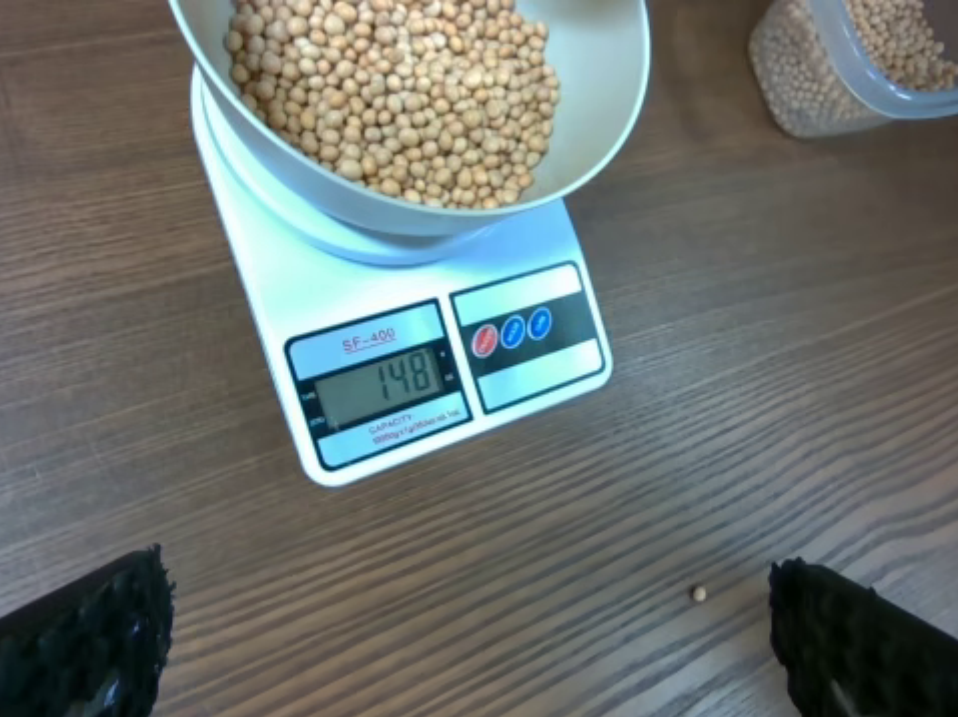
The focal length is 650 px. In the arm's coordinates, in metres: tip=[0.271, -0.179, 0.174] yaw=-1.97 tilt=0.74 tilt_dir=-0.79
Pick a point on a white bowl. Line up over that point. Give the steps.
White bowl: pixel (598, 41)
Going straight down, the gripper lands at: (332, 535)
Offset right in the picture ≈ 0.083 m
Offset up in the picture ≈ 0.196 m
Picture right, in the arm's axes = (cos(yaw), sin(yaw)) = (cos(-1.97), sin(-1.97)) = (-0.389, -0.921)
Picture up, in the arm's axes = (-sin(yaw), cos(yaw)) = (0.921, -0.389)
Move = offset right * picture right + offset up * picture up = 0.083 * (-0.389, -0.921) + 0.196 * (0.921, -0.389) = (0.148, -0.153) m
Target = tip + move = (0.271, -0.179) + (0.148, -0.153) = (0.419, -0.332) m
Length of the move = sqrt(0.148^2 + (-0.153)^2) = 0.213 m
Lined up before moving (within 0.02 m)? 0.213 >= 0.02, so no
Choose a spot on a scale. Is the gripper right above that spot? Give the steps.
Scale: pixel (433, 333)
Going straight down, the gripper lands at: (332, 535)
Offset right in the picture ≈ 0.036 m
Offset up in the picture ≈ 0.085 m
Picture right, in the arm's axes = (cos(yaw), sin(yaw)) = (cos(-1.97), sin(-1.97)) = (-0.389, -0.921)
Picture up, in the arm's axes = (-sin(yaw), cos(yaw)) = (0.921, -0.389)
Move = offset right * picture right + offset up * picture up = 0.036 * (-0.389, -0.921) + 0.085 * (0.921, -0.389) = (0.064, -0.066) m
Target = tip + move = (0.271, -0.179) + (0.064, -0.066) = (0.335, -0.245) m
Length of the move = sqrt(0.064^2 + (-0.066)^2) = 0.092 m
Lined up (within 0.02 m)? 0.092 >= 0.02, so no
